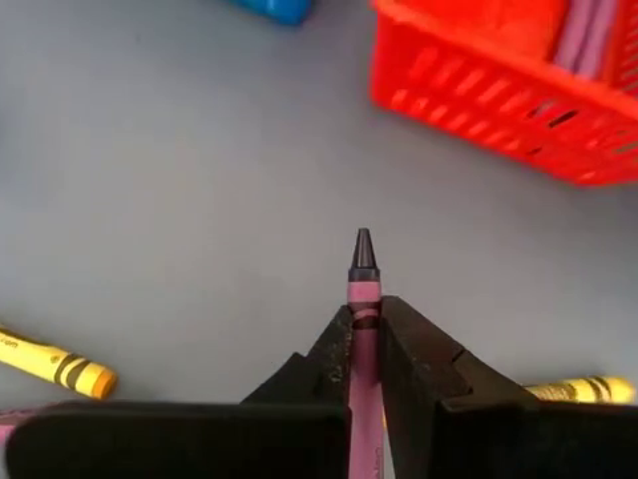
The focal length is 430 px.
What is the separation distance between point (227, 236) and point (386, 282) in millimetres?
55

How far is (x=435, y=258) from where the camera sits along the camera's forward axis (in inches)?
5.92

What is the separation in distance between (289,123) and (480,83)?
0.215 ft

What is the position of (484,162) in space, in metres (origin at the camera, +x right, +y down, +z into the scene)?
(0.061, -0.028, 0.161)

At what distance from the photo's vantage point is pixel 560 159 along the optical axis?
14.4 cm

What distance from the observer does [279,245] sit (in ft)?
0.470

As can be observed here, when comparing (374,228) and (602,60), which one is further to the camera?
(602,60)

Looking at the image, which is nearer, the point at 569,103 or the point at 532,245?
the point at 569,103

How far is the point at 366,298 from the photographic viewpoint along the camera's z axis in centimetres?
9.9

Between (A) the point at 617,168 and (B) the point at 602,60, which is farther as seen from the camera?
(B) the point at 602,60

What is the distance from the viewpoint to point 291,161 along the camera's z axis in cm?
15.1

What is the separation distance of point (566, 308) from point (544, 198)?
0.132 feet

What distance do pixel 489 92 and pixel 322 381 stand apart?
9.5 cm

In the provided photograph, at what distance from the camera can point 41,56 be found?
0.478ft

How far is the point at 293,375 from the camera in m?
0.065

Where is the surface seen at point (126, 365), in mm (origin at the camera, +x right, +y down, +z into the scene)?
(-58, 38, 128)

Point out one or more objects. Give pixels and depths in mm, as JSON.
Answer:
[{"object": "purple crayon", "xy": [363, 288], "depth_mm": 100}]

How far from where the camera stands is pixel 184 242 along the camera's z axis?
13.9 centimetres
